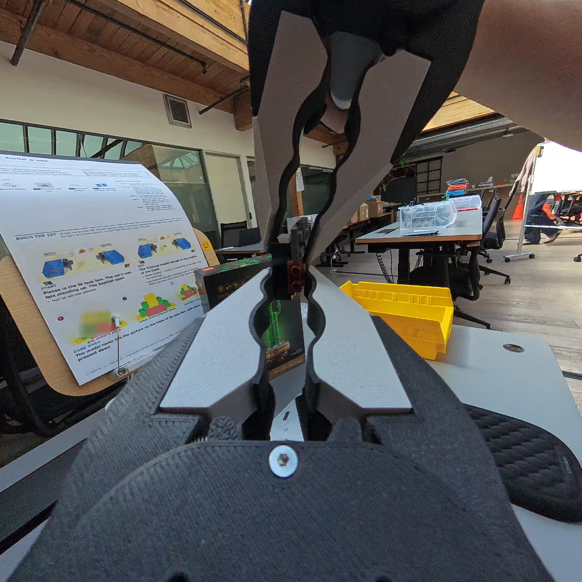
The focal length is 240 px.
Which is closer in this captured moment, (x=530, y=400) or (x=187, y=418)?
(x=187, y=418)

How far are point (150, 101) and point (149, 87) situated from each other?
193 mm

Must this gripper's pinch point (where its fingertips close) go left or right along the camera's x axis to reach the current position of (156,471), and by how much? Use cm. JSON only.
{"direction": "left", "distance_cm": 2.6}

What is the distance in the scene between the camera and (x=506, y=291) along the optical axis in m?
2.592

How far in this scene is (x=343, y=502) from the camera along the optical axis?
45 millimetres

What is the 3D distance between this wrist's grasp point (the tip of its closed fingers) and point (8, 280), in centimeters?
43.0

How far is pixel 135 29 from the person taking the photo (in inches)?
117.55

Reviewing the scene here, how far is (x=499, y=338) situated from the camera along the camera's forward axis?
58.2 centimetres

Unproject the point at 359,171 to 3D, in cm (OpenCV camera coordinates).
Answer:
(3.2, -5.7, 11.7)

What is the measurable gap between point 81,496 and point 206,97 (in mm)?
5963

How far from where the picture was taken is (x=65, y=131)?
3.122 metres

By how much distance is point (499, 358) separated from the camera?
1.681 feet

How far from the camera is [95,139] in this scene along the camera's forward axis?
342.2cm

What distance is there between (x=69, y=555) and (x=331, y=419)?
59 millimetres

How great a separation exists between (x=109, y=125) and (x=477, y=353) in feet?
15.597

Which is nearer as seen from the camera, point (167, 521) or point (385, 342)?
point (167, 521)

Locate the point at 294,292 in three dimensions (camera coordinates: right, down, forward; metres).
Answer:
(0.002, 0.001, 0.128)

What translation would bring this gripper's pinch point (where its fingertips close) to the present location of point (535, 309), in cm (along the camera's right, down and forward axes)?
(216.9, 17.4, 201.0)

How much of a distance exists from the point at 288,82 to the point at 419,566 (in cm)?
15.6

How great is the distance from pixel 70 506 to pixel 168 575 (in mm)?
26

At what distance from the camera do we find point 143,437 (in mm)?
58

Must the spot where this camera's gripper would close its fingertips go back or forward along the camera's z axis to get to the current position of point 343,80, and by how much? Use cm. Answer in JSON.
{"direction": "back", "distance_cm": 1.9}

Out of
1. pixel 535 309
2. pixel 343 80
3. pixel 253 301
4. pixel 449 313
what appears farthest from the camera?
pixel 535 309

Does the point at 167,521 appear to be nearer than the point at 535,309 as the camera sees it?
Yes

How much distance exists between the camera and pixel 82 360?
1.195ft

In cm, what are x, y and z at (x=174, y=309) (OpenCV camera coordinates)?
(-22.9, 3.6, 48.1)

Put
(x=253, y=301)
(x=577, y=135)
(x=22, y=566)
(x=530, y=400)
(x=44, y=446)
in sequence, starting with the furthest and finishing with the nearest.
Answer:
(x=44, y=446)
(x=530, y=400)
(x=577, y=135)
(x=253, y=301)
(x=22, y=566)
